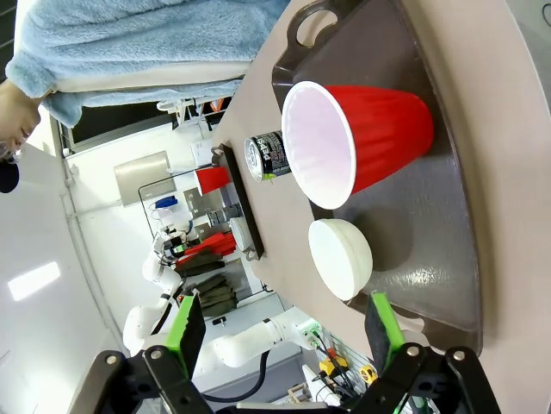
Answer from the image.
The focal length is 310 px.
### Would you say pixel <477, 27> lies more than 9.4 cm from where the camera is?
Yes.

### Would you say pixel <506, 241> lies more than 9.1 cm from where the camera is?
Yes.

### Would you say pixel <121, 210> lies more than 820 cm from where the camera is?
No.

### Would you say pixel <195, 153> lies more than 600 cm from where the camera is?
No.

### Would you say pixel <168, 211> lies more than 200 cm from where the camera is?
Yes.

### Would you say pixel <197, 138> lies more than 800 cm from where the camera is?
No.

